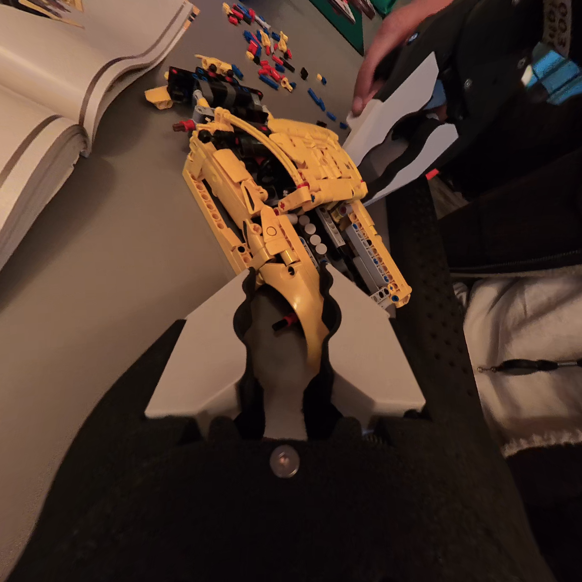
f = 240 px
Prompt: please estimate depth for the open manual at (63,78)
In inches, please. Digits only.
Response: 5.0

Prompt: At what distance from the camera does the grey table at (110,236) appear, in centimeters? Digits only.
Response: 13.7

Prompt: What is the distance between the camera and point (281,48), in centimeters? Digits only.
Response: 34.0

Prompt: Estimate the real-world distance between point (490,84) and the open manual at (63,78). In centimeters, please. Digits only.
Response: 27.6

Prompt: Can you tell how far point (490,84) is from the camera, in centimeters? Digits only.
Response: 18.1

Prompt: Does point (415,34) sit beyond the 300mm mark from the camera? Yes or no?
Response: no

